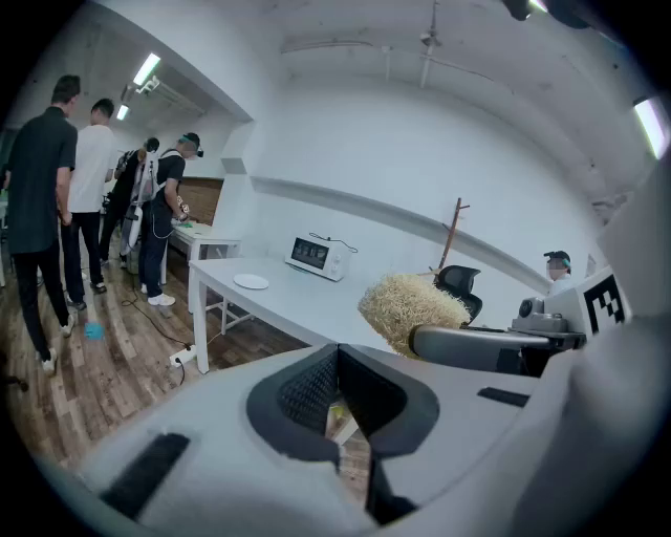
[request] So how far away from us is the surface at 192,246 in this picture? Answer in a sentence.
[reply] It's about 1062 millimetres away.
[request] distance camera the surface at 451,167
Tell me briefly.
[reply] 1125 millimetres or so.
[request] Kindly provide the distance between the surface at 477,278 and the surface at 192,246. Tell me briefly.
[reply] Just about 2634 millimetres.
